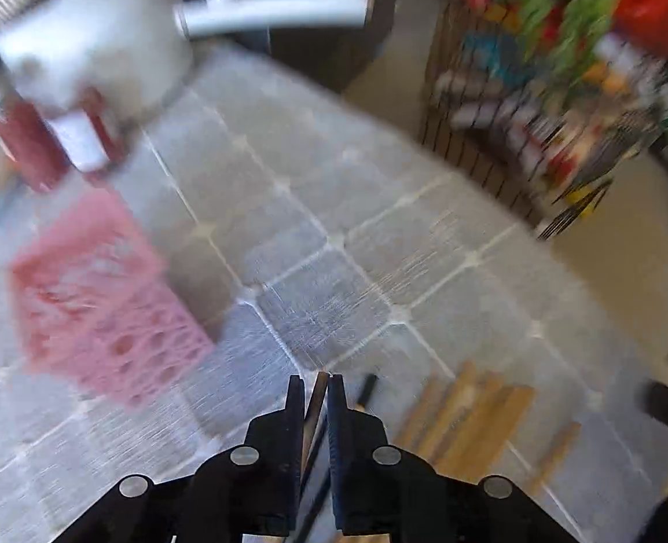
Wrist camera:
Input: So how far is the pink perforated basket at (99,298) from the black chopstick at (368,388)?
Output: The black chopstick at (368,388) lies at a distance from the pink perforated basket at (99,298) of about 15.4 cm.
Input: Depth reading at the grey quilted tablecloth at (319,223)?
Output: By my estimate, the grey quilted tablecloth at (319,223) is 26.7 cm from the camera.
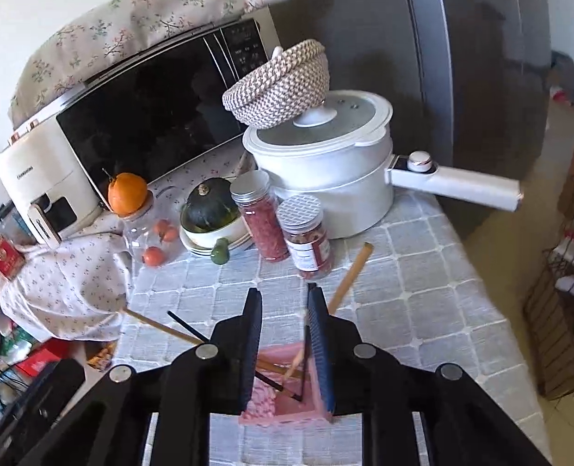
Input: So how far is the point at (208,275) from the point at (336,196)?
Output: The point at (336,196) lies at a distance from the point at (208,275) of about 26.3 cm.
Input: Depth reading at the point at (366,316)?
Output: By my estimate, the point at (366,316) is 35.9 cm from the camera.
